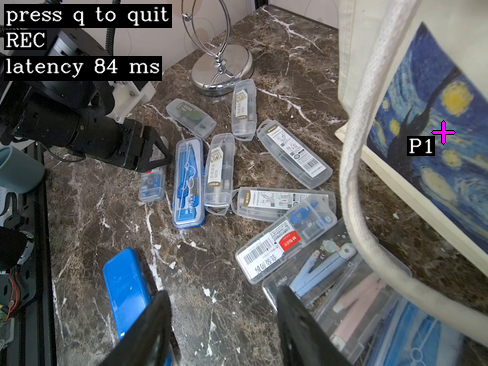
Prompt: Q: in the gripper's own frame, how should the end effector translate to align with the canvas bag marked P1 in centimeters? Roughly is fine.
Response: 16 cm to the right and 5 cm up to line up with the canvas bag marked P1.

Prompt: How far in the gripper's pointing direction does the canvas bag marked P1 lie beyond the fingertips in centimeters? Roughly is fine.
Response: 9 cm from the fingertips.

